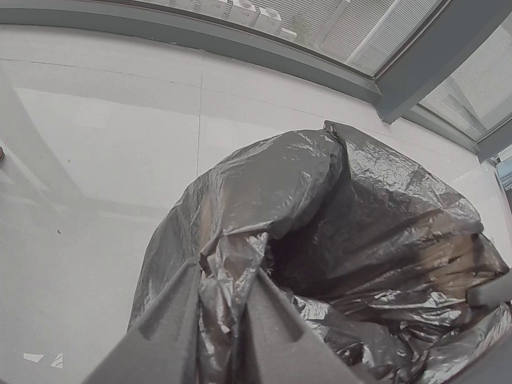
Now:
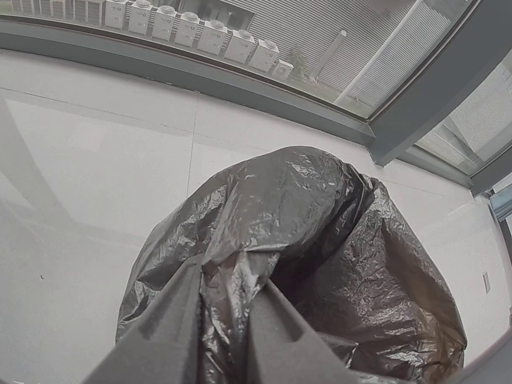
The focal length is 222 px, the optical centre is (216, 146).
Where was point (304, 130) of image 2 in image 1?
[311, 86]
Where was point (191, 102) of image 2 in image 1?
[197, 60]
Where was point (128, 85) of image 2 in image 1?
[133, 47]
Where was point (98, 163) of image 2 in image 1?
[109, 120]
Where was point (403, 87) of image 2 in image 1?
[408, 44]
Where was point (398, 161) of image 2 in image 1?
[403, 120]
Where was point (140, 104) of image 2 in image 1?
[146, 63]
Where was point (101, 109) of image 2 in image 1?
[108, 70]
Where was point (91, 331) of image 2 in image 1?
[110, 282]
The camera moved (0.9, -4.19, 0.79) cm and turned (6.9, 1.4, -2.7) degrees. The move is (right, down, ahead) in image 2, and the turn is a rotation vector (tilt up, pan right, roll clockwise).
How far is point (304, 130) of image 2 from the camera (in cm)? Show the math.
In image 1: (311, 86)
Lens distortion: too large to triangulate
Depth by eye ≈ 65.7 cm
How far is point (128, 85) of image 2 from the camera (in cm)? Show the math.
In image 1: (133, 47)
Lens distortion: too large to triangulate
Depth by eye ≈ 51.3 cm
